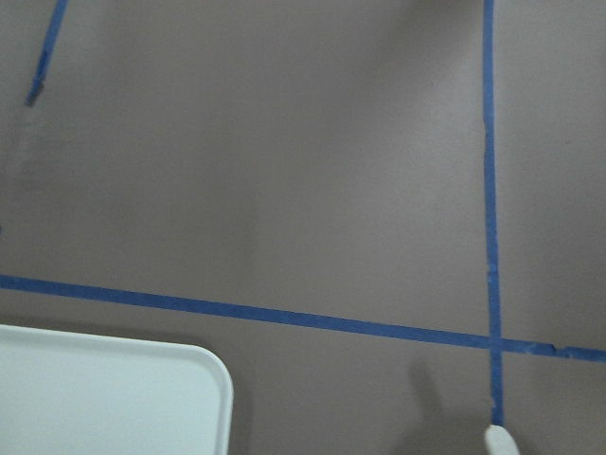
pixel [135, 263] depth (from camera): 33.8 centimeters
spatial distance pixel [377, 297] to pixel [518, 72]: 25.6 centimeters
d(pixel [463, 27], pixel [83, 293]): 40.9 centimeters
